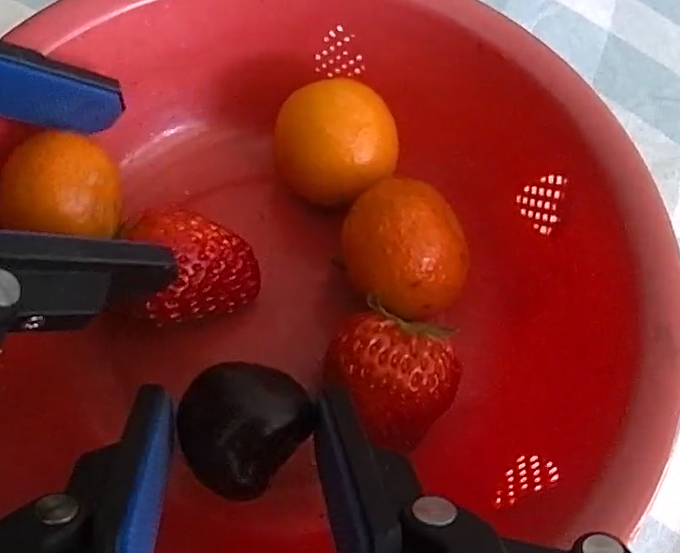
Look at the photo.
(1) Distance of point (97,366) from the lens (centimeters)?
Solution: About 14.6 centimeters.
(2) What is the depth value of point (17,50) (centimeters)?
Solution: 11.4 centimeters, roughly.
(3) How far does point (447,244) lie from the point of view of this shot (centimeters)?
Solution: 14.8 centimeters, roughly.
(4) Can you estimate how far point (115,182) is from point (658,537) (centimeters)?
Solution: I'd say 19.6 centimeters.
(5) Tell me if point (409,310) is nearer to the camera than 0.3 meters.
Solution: Yes.
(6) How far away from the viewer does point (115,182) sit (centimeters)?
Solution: Maybe 13.5 centimeters.
